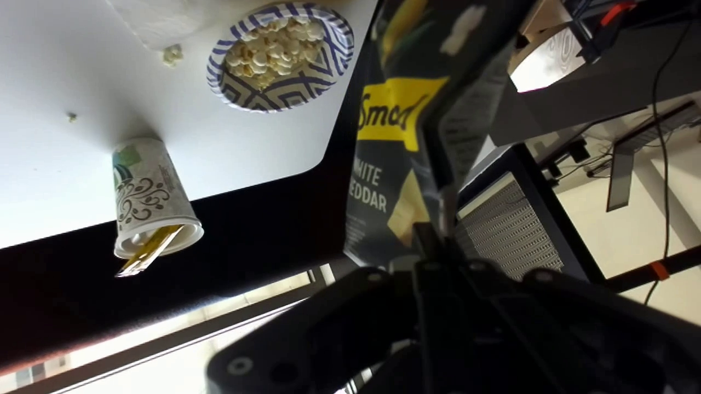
[request] Tell me how far into the scene the snack package @ (378, 158) sits, measured from the camera. (Unit: inches) Digits only.
[reply] 7
[request] I'd like to know the distance between the spot at pixel (286, 331) and the snack package @ (378, 158). (Unit: inches) Digits only.
[reply] 4
[request] Tell me how far it is between the spot at pixel (342, 179) and the spot at pixel (8, 368). (Unit: inches) Digits only.
[reply] 36
[request] In the actual world, the spot at pixel (406, 274) is how far from the spot at pixel (192, 168)? (Unit: inches) Digits only.
[reply] 20
